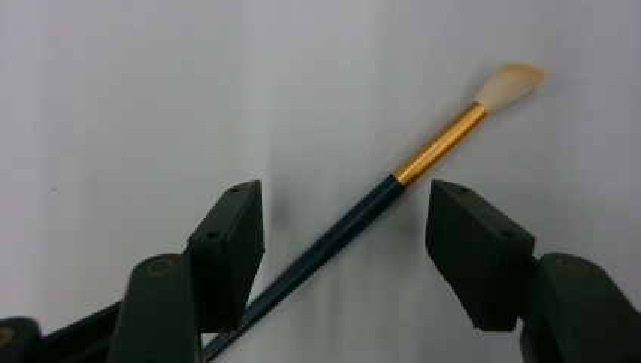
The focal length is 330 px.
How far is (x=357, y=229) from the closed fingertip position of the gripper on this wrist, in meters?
0.010

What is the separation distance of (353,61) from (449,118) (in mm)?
39

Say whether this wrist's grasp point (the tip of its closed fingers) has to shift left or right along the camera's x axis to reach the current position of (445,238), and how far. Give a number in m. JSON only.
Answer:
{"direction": "right", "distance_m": 0.023}

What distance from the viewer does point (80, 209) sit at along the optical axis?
130 mm

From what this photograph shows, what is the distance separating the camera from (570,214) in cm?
11.1

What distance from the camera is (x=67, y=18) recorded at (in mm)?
126

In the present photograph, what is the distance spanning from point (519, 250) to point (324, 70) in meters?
0.084

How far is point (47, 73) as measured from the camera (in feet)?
0.420

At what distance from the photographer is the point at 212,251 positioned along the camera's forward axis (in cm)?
6.7

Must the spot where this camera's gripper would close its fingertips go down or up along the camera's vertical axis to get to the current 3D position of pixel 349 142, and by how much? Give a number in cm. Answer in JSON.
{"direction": "up", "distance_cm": 2.1}

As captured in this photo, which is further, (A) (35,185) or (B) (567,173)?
(A) (35,185)

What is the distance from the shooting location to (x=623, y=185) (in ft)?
0.358

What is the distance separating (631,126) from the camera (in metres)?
0.108

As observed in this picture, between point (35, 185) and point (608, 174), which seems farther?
point (35, 185)

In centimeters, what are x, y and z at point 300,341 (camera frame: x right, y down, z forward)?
(-0.8, 6.0, 12.3)

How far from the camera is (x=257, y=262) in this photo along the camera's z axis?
9.1cm

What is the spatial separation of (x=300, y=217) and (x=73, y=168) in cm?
9.3

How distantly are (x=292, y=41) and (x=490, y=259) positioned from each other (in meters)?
0.095

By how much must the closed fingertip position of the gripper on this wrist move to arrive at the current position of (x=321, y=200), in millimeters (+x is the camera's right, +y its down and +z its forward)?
(-9, -1, 6)

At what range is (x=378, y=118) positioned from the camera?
0.381 feet

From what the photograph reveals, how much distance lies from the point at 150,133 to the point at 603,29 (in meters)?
0.162

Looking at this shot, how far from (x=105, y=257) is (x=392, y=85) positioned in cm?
12.9

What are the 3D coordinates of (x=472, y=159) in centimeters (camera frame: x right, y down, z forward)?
(5.3, -0.8, 11.4)

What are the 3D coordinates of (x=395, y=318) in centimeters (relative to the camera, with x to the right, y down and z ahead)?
(2.7, 5.0, 11.9)
